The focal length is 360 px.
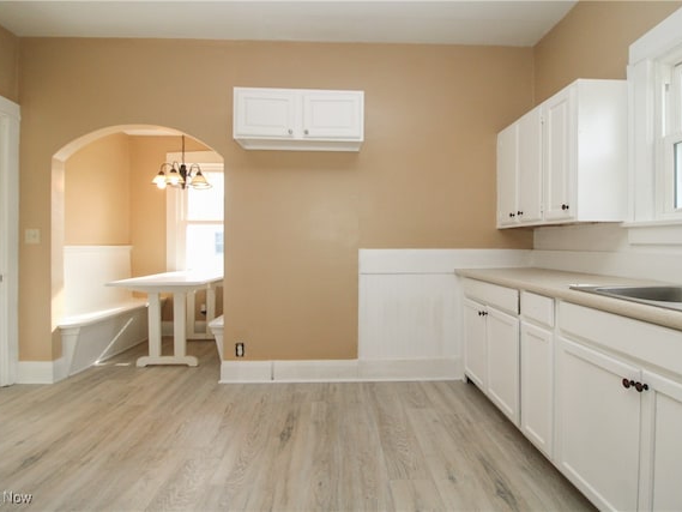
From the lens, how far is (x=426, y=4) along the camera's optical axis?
247 cm

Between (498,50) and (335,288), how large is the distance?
95.6 inches

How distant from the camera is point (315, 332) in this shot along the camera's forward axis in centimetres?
296

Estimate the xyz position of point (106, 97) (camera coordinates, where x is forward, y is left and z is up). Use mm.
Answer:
(2928, 1903, 1282)

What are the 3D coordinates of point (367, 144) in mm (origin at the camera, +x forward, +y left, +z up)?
(2945, -220, 923)

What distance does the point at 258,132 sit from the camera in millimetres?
2606

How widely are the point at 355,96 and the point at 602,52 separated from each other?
5.24 feet

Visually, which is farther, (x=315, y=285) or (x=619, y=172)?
(x=315, y=285)

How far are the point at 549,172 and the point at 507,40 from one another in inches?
56.0

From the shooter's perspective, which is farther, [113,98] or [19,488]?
[113,98]

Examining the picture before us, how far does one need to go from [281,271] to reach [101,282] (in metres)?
2.22

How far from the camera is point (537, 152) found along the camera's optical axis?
7.62 feet

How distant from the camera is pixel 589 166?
1.98m

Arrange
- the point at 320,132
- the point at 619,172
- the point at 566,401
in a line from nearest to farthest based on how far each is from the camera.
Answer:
the point at 566,401
the point at 619,172
the point at 320,132

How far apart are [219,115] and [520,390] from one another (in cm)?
291

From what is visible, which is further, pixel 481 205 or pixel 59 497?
pixel 481 205

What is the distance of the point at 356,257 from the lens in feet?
9.75

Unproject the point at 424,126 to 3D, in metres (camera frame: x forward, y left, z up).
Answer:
(2.97, -0.70, 1.08)

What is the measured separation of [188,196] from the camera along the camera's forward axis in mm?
4418

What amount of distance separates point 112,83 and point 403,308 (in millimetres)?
3007

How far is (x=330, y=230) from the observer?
2966mm

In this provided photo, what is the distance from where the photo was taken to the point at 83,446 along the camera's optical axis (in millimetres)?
2012

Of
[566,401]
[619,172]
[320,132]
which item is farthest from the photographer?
[320,132]
